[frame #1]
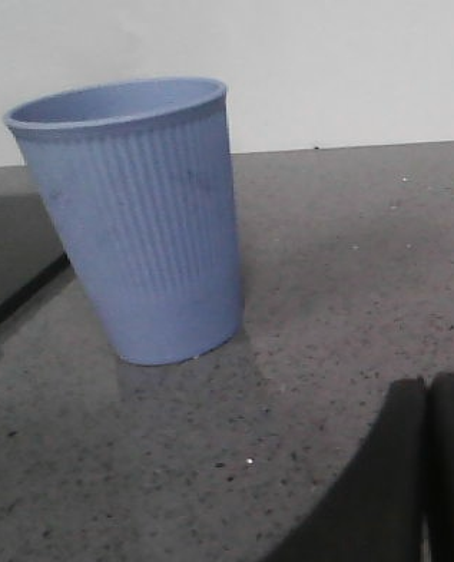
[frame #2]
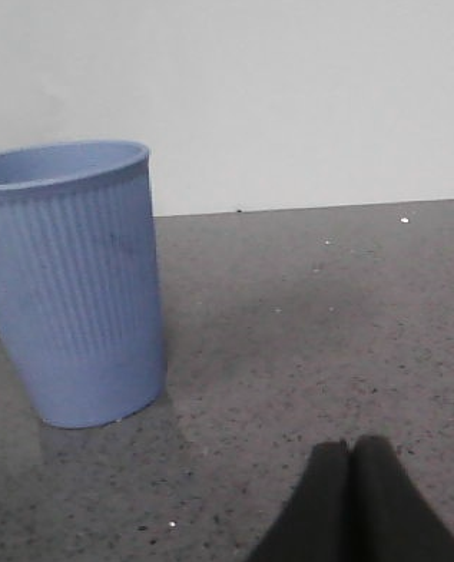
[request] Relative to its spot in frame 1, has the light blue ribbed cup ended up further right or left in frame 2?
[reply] left
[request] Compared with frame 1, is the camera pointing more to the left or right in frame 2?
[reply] right
